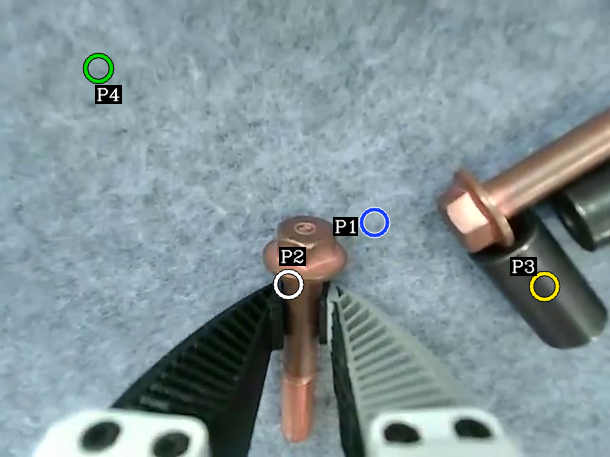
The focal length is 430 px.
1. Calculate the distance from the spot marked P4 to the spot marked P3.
around 0.115 m
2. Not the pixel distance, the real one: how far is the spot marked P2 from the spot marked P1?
around 0.028 m
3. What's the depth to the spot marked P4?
around 0.099 m
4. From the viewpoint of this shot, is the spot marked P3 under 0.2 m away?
yes
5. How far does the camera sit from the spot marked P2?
around 0.112 m
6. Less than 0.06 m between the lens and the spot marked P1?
no
